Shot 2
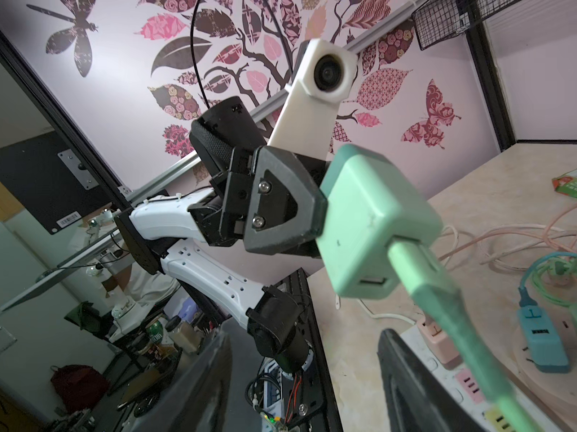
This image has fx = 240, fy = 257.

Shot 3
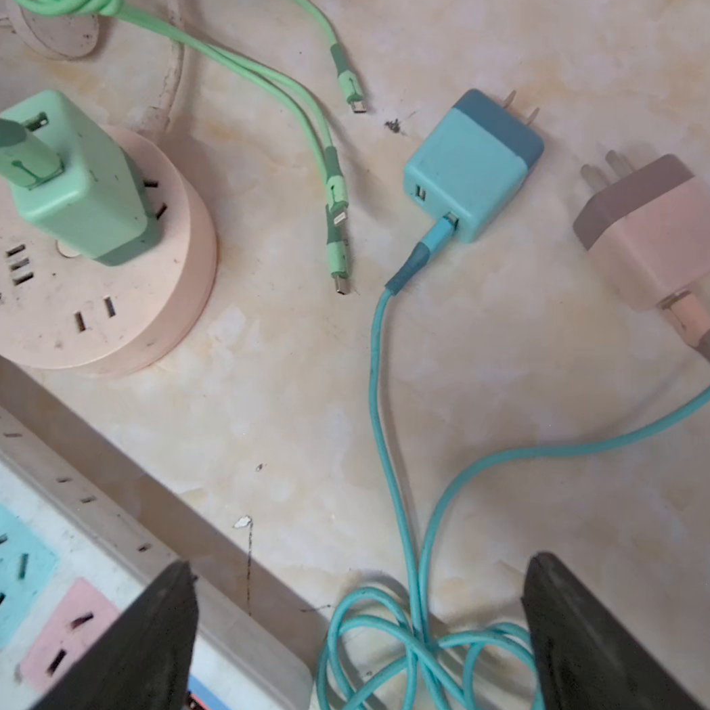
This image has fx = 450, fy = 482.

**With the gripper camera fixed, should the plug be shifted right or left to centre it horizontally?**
left

